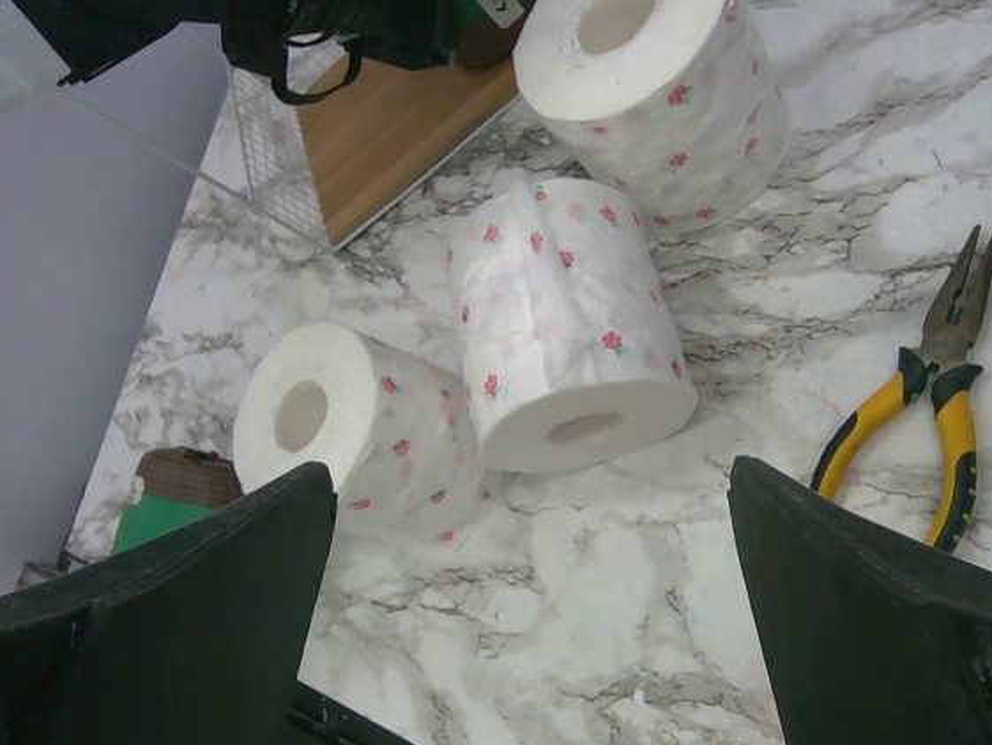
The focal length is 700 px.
Query: If this photo were mirrored horizontally, would the pliers at (953, 319) appear to the left or right of the white roll at (644, 71)?
Result: Left
Query: Would cropping away the left half of this picture keep the pliers at (953, 319) in view?
Result: Yes
